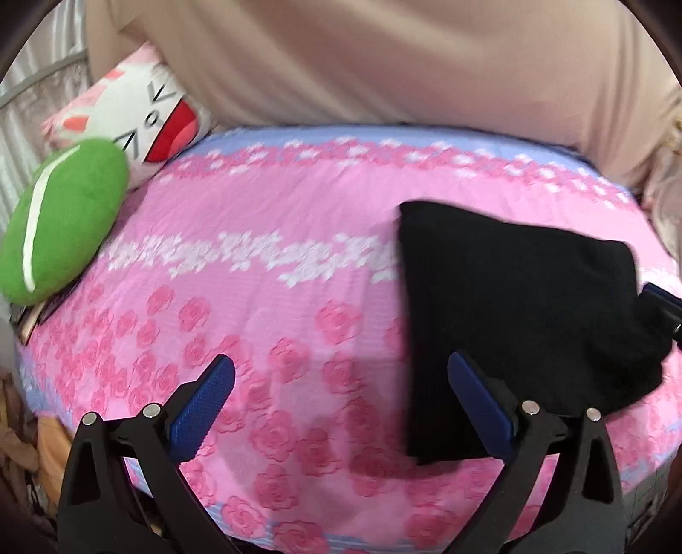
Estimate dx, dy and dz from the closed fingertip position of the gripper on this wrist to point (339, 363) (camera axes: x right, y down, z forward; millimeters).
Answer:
(0, 28, 54)

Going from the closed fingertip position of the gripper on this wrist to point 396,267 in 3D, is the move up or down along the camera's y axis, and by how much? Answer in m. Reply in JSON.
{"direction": "up", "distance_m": 0.044}

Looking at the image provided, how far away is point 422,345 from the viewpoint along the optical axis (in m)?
0.180

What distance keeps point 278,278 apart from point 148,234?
251 millimetres

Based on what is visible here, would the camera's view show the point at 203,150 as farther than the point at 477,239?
Yes

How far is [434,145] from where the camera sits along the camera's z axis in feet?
1.446

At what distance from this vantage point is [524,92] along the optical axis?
1.004 feet

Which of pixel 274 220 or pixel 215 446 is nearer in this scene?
pixel 215 446

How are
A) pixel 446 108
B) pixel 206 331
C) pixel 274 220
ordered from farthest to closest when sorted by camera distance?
pixel 446 108 → pixel 274 220 → pixel 206 331

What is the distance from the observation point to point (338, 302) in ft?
0.723

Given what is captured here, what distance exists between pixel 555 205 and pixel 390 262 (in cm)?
32.8

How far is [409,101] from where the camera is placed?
16.59 inches

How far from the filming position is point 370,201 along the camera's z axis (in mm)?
318

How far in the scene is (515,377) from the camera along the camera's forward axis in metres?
0.145

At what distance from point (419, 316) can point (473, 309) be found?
4.5cm

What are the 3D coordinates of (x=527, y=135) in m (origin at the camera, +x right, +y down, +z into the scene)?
(0.427, -0.323, 0.413)

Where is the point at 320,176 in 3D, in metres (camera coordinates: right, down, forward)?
(-0.028, -0.151, 0.370)

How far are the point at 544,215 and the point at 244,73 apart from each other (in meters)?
0.622

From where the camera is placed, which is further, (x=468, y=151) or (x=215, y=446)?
(x=468, y=151)

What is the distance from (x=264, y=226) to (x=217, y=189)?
15.8 centimetres

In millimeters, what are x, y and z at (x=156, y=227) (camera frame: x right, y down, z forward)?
(-279, -76, 323)

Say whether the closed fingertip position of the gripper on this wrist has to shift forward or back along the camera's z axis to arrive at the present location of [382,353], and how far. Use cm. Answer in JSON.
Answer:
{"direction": "forward", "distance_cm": 5.6}

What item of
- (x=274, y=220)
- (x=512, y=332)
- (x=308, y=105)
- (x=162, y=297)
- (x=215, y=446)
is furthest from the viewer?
(x=308, y=105)

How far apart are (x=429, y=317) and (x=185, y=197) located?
1.356 feet

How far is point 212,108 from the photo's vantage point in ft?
1.636

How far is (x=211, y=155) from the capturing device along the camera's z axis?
492 mm

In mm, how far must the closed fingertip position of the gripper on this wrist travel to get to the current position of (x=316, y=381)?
62
